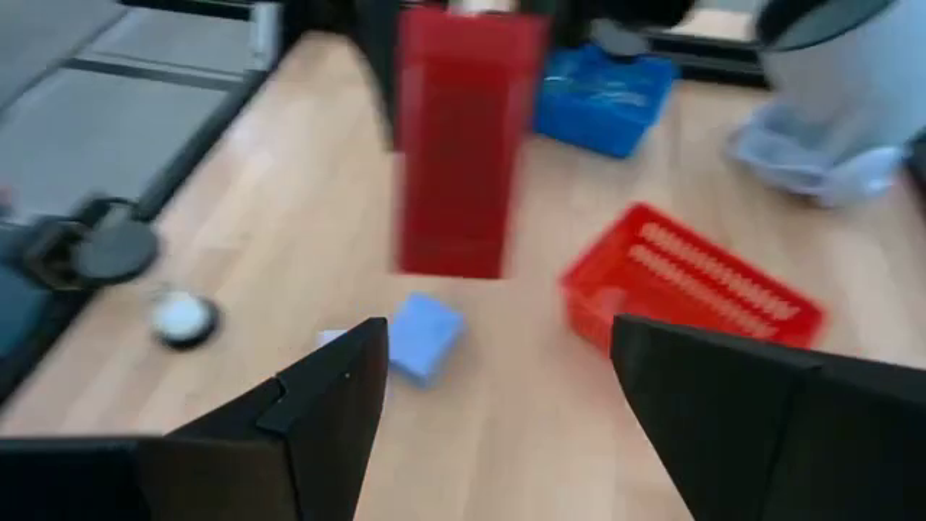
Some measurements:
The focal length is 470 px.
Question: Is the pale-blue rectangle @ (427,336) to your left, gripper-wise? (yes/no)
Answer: yes

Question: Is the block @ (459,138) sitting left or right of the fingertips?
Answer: left

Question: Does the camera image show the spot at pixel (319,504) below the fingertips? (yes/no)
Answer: yes

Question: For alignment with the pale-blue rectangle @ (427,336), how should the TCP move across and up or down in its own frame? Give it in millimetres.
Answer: 35 mm to the left and 115 mm down

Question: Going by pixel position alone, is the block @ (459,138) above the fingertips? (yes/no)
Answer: yes

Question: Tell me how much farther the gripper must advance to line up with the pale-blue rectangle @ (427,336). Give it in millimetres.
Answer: 200 mm

